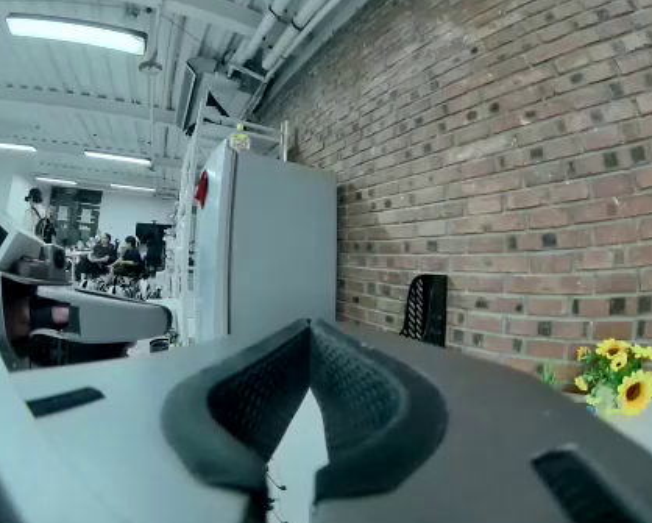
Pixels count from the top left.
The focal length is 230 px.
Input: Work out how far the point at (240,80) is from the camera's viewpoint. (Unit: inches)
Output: 61.1 in.
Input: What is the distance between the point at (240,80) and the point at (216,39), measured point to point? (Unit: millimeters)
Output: 437 mm.
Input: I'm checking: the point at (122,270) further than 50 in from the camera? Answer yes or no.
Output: Yes.
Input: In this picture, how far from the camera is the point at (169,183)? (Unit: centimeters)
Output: 331.4 cm.
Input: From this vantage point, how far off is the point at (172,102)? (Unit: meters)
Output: 2.048 m.
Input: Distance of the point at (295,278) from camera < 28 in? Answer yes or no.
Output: No.
